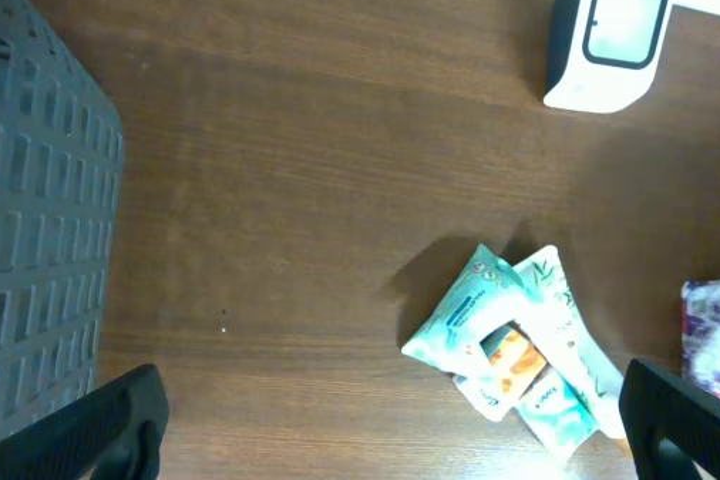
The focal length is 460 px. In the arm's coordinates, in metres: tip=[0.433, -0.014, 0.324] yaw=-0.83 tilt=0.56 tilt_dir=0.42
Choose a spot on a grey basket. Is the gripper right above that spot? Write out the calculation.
Grey basket: at (30, 123)
Spot straight below the gripper: (325, 287)
Gap right in the image ≈ -0.150 m
Gap up in the image ≈ 0.091 m
Image right, in the arm's axes = (cos(yaw), sin(yaw)) = (cos(-0.83), sin(-0.83)) = (0.675, -0.738)
Image up, in the arm's axes = (-sin(yaw), cos(yaw)) = (0.738, 0.675)
Move = gap right * image right + gap up * image up = -0.150 * (0.675, -0.738) + 0.091 * (0.738, 0.675) = (-0.034, 0.172) m
New position = tip + move = (0.433, -0.014) + (-0.034, 0.172) = (0.399, 0.158) m
Distance to move = sqrt((-0.034)^2 + 0.172^2) = 0.175 m
Lined up (within 0.02 m)? 0.175 >= 0.02, so no
